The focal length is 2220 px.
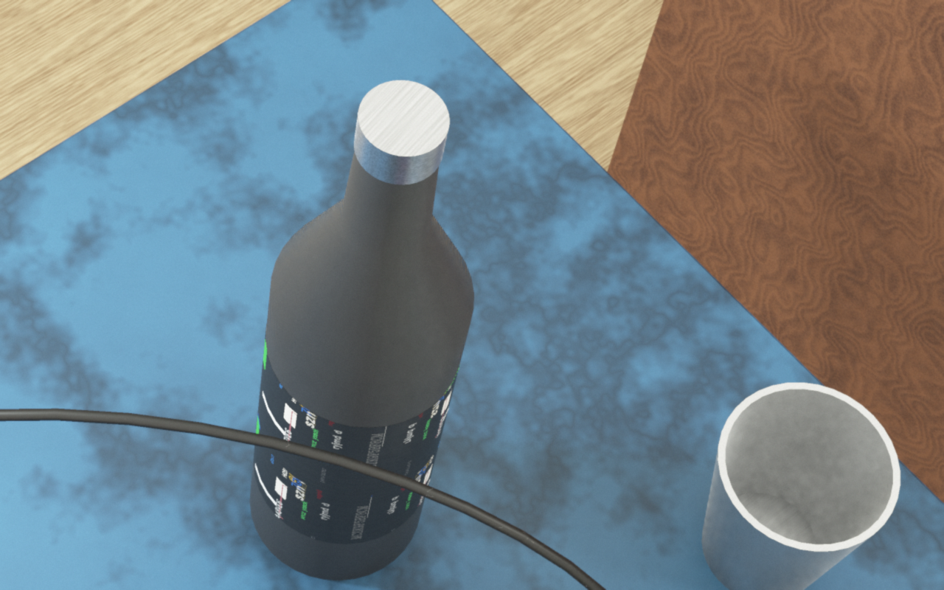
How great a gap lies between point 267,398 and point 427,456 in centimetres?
7.1

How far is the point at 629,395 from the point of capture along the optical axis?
1030mm

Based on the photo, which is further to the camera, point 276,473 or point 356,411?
point 276,473

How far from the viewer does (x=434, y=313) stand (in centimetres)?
79.8

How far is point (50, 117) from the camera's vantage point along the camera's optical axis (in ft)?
6.25

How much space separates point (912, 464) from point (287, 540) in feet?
2.54

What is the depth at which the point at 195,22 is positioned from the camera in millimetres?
1974

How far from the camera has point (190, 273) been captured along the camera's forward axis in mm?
1032

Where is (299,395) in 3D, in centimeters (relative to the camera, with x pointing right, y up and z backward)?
(-6.5, -3.8, -83.4)

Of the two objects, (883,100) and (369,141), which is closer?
(369,141)

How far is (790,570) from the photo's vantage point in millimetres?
937

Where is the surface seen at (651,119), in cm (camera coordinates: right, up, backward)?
(13.1, 12.8, -162.2)

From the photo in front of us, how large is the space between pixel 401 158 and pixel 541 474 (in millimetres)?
316

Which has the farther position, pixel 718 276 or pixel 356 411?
pixel 718 276

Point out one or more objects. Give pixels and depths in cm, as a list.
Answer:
- bottle [362, 349]: 79.6 cm

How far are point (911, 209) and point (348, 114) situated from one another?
495mm

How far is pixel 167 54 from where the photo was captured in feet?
6.41

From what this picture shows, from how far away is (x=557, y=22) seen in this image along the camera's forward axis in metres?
2.02
